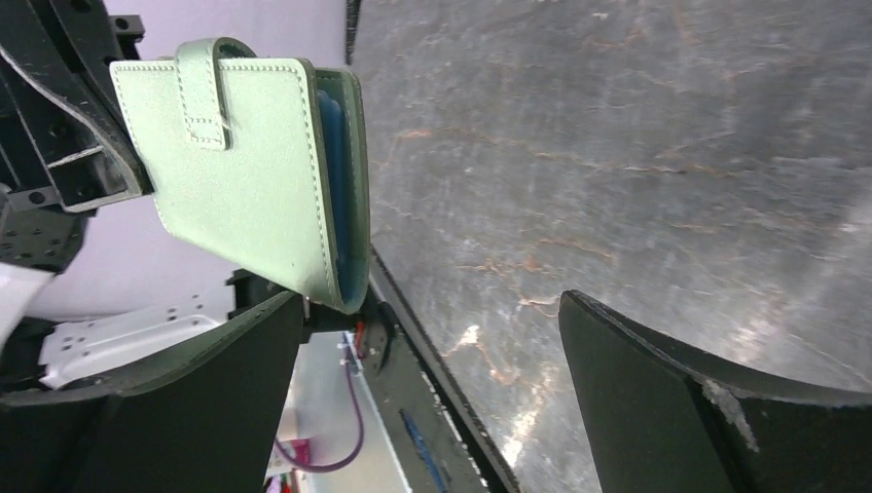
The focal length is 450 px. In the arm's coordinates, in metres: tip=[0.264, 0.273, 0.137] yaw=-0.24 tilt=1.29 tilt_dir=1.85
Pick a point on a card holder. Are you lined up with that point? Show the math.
Card holder: at (231, 113)
Where the gripper would land, going straight down: (665, 295)
Offset right in the image ≈ -0.013 m
Offset up in the image ≈ 0.058 m
Image right, in the arm's axes = (cos(yaw), sin(yaw)) = (cos(-0.24), sin(-0.24)) = (0.971, -0.238)
Image up, in the arm's axes = (-sin(yaw), cos(yaw)) = (0.238, 0.971)
Move = offset right × image right + offset up × image up = -0.013 × (0.971, -0.238) + 0.058 × (0.238, 0.971) = (0.001, 0.059) m
Target = tip + move = (0.264, 0.273) + (0.001, 0.059) = (0.265, 0.332) m
Length of the move = √(0.001² + 0.059²) = 0.059 m
Lined up (within 0.02 m)? 0.059 ≥ 0.02, so no
